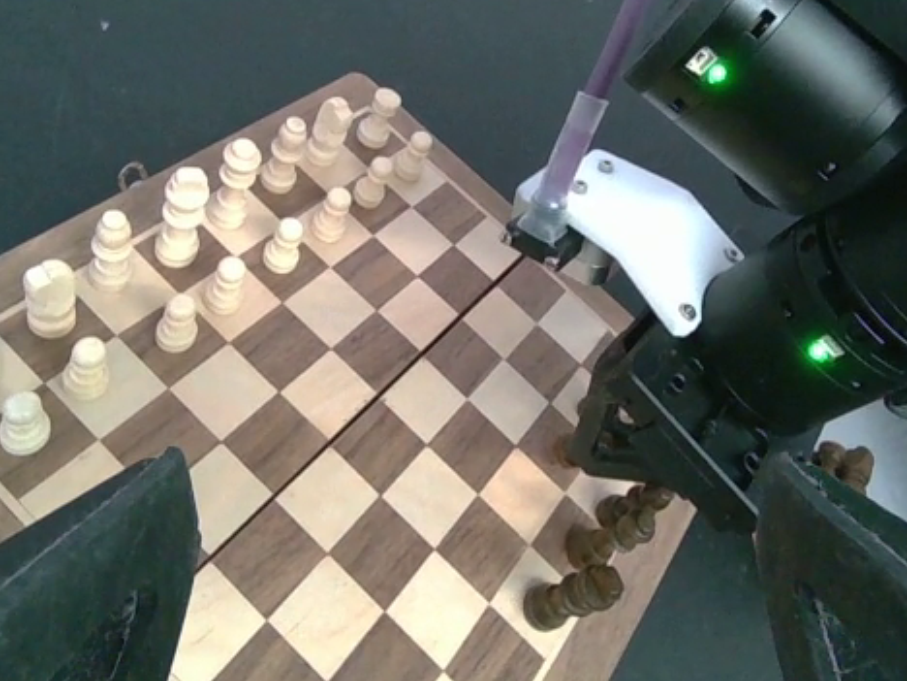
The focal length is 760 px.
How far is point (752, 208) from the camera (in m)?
0.560
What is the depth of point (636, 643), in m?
0.335
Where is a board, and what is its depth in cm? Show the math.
Position in the image: (367, 420)
Endpoints: (85, 218), (555, 655)
Span in the image = √((555 − 85)² + (655 − 218)²) = 642 px
Physical span ≈ 26.1 cm
Depth = focal length × physical span ÷ span in the image = 760 × 26.1 ÷ 642 = 30.9 cm
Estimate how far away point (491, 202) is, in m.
0.418
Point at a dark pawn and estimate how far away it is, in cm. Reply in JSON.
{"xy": [592, 588], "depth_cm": 26.4}
